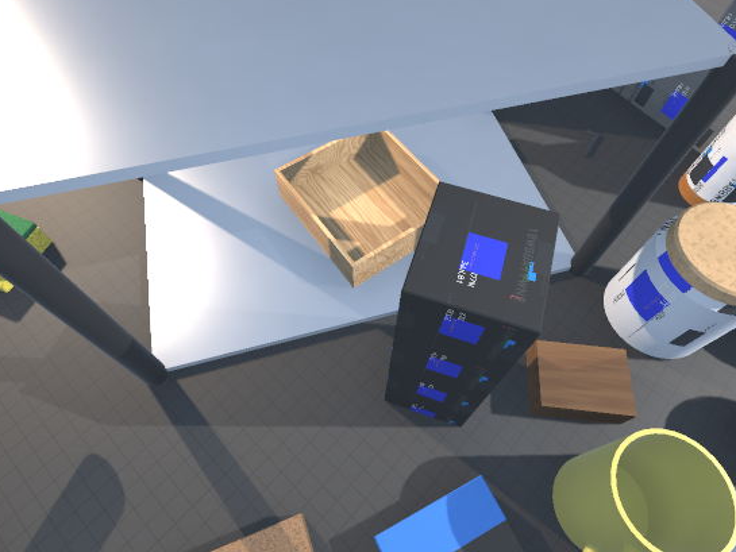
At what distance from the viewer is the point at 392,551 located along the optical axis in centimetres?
32.1

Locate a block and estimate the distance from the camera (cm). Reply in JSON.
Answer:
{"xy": [580, 382], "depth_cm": 37.4}

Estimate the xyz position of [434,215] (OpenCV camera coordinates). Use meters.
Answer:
(0.034, -0.031, 0.241)

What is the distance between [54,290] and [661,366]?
1.490ft

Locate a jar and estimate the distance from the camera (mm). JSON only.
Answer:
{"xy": [698, 280], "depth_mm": 325}

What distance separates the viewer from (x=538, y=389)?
37.6 centimetres

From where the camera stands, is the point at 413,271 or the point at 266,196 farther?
the point at 266,196

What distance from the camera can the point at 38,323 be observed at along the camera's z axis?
1.394 feet

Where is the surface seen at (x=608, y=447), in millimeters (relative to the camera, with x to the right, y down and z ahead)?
(153, 109, 305)

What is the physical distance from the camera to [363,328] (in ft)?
1.396

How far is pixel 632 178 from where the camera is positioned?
346 mm

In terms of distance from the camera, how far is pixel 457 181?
1.638 ft

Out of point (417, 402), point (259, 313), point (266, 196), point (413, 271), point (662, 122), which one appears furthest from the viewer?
point (662, 122)

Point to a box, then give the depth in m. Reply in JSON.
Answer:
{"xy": [469, 301], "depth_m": 0.218}

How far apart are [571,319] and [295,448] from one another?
26.6 cm

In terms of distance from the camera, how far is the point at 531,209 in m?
0.243

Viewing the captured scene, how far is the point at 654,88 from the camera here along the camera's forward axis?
0.537 meters

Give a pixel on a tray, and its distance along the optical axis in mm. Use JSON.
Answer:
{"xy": [359, 201], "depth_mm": 481}

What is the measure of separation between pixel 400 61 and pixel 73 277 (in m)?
0.374

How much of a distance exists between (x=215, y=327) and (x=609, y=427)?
13.33 inches

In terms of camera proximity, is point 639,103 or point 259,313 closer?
point 259,313
